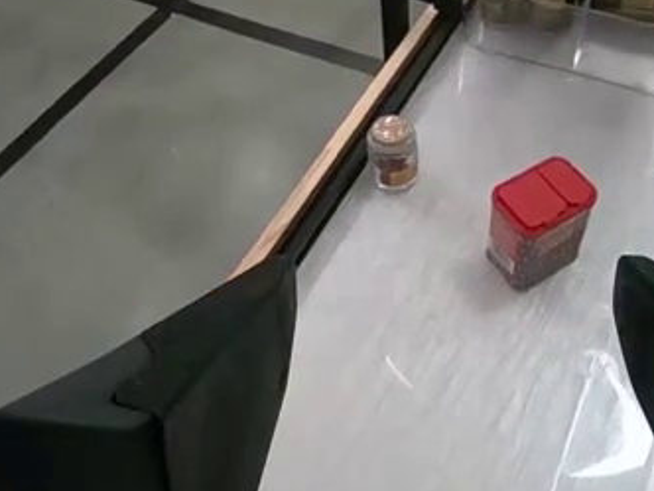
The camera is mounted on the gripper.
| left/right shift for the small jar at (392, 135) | 2.1 cm to the left. |
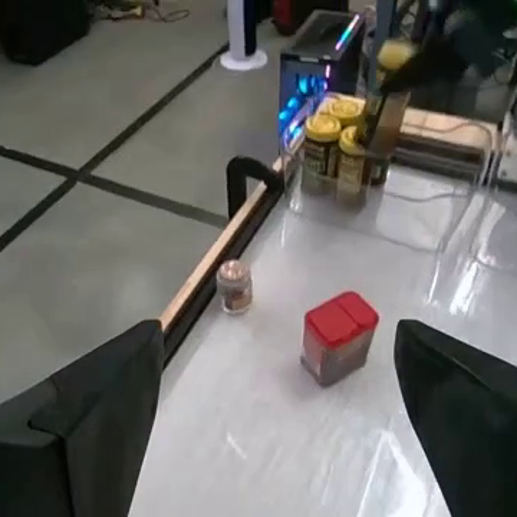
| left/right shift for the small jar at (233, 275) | 2.1 cm to the left. |
